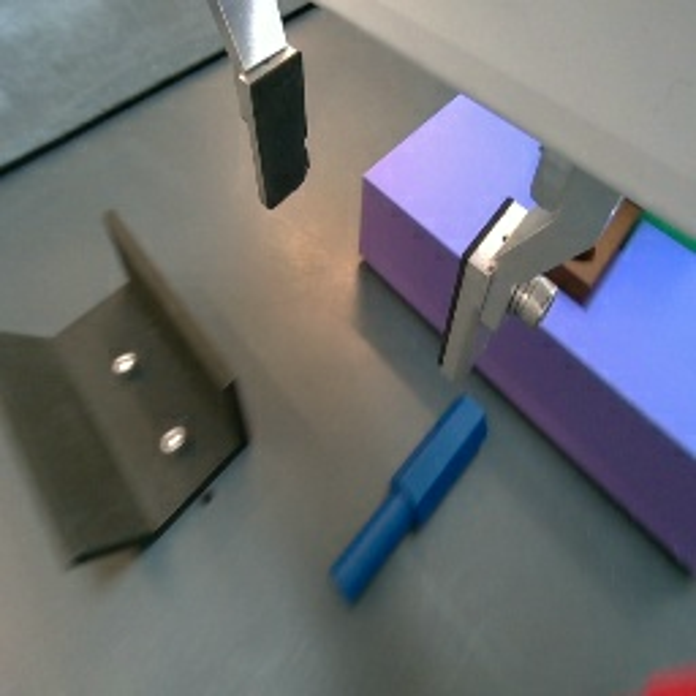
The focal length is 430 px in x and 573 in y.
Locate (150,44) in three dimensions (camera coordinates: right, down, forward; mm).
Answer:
(-167, -201, 371)

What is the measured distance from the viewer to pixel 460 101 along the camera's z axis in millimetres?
291

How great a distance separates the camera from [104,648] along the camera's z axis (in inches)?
7.33

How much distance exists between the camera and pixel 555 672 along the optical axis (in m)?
0.186

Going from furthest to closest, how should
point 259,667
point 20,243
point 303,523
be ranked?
point 20,243
point 303,523
point 259,667

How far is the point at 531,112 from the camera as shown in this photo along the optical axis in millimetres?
68

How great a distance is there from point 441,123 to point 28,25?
32.2 centimetres

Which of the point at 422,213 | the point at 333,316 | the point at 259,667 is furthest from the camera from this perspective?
the point at 333,316

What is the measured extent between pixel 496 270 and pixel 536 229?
0.013 meters

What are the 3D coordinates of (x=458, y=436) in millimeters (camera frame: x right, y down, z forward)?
(60, 34, 214)

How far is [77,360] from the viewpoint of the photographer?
0.244 metres

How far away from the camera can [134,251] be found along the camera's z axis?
227 mm

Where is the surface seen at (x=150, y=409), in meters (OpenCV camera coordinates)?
(-0.104, 0.025, 0.231)

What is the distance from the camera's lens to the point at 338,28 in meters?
0.442

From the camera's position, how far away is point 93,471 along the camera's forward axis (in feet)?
0.665

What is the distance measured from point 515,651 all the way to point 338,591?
0.082 m

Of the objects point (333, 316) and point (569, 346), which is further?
point (333, 316)

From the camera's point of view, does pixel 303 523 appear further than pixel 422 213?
No

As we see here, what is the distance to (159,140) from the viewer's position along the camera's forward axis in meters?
0.349

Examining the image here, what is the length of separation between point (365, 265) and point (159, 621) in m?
0.197

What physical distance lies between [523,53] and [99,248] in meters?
0.301

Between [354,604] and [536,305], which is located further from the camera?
[354,604]

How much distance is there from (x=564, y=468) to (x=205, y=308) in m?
0.224
